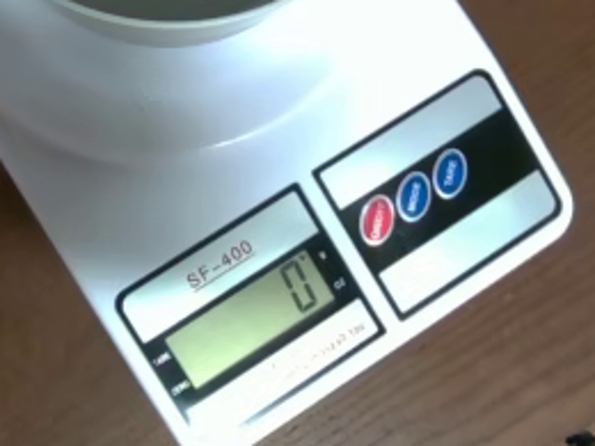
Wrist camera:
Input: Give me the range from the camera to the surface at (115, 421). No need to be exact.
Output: 23cm
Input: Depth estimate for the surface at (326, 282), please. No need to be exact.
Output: 23cm
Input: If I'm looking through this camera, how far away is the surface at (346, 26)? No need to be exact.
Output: 24cm
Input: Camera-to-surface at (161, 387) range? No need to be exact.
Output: 22cm
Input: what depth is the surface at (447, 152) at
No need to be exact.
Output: 25cm
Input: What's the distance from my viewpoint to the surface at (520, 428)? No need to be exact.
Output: 26cm
